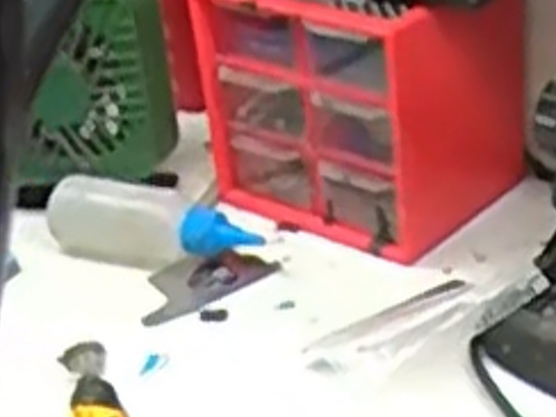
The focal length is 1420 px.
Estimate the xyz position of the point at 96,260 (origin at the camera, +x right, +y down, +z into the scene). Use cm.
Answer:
(-8.8, 2.6, 69.1)

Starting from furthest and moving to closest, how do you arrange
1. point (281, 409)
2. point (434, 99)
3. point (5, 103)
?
1. point (434, 99)
2. point (281, 409)
3. point (5, 103)

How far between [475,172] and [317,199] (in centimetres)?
7.8

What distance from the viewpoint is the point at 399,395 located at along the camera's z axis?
0.56 m

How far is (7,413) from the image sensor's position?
56.1 centimetres

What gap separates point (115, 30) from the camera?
674 mm

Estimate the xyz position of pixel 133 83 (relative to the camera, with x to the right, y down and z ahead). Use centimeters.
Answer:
(-6.9, -6.0, 68.0)

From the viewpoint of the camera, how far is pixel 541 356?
1.824 feet

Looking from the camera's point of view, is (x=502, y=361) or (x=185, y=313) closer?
(x=502, y=361)

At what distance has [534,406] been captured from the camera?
0.55m

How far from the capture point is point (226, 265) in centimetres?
67.6

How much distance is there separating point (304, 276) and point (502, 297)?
11.9 cm

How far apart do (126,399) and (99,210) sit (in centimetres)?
14.1

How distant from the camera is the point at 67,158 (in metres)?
0.72

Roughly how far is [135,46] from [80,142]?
7.5 centimetres

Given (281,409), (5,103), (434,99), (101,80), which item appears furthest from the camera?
(101,80)

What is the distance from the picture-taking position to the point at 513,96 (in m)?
0.67

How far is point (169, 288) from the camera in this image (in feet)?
2.19

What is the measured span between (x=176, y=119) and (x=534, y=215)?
19.6cm

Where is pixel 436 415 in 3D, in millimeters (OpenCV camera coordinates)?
(62, 81, 548)

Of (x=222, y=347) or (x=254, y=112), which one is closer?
(x=222, y=347)

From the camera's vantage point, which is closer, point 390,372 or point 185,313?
point 390,372

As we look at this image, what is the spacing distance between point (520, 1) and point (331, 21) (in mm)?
92
